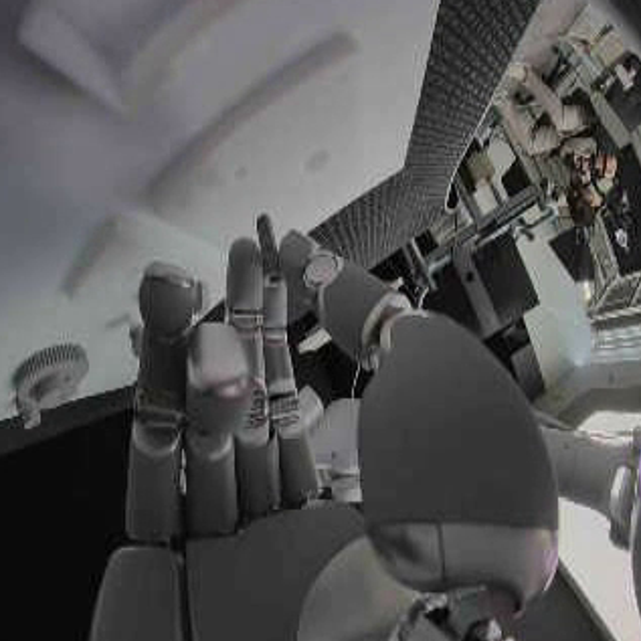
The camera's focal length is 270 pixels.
Query: How much further away from here is the spot at (411, 110) than the spot at (110, 290)?
Result: About 2.8 centimeters.
Query: the camera and the spot at (536, 122) less than 70 centimeters apart? (Y/N)
Result: N.
Query: I need to know which is nearer the camera, the spot at (124, 320) or the spot at (399, 178).
Result: The spot at (124, 320).
Query: farther from camera: the spot at (128, 100) than the spot at (458, 310)? (Y/N)
Result: N.
